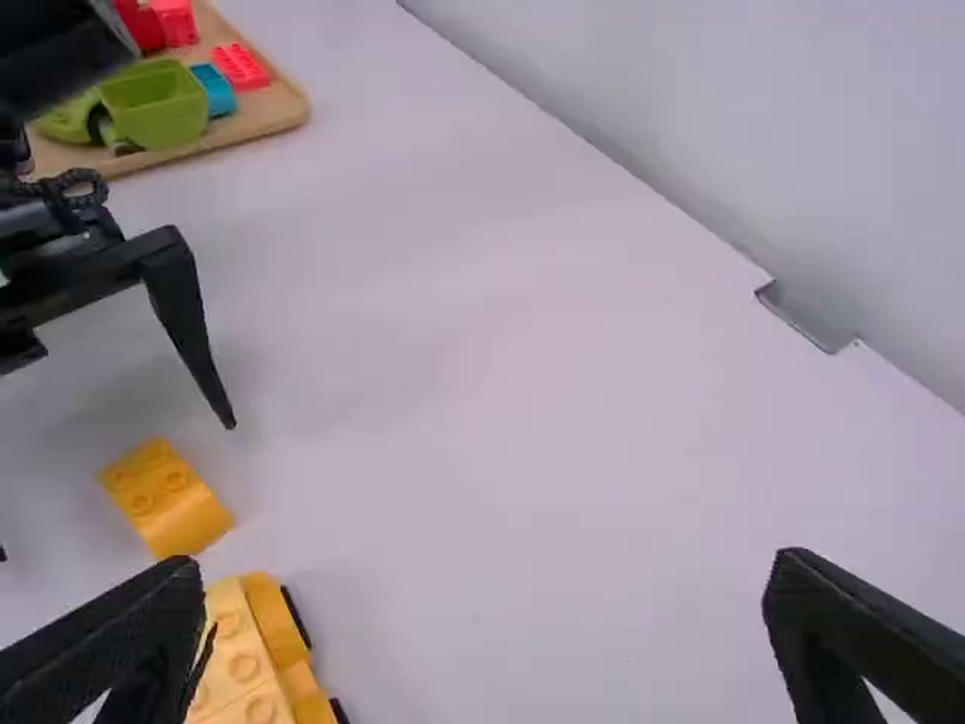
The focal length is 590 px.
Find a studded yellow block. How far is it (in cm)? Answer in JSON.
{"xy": [169, 504], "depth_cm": 25.0}
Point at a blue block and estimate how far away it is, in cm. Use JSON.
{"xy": [222, 101], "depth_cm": 47.1}
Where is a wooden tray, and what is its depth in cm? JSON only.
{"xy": [273, 109], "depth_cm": 49.5}
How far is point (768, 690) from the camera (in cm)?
24.3
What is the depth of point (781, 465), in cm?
31.5
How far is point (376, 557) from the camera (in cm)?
26.5
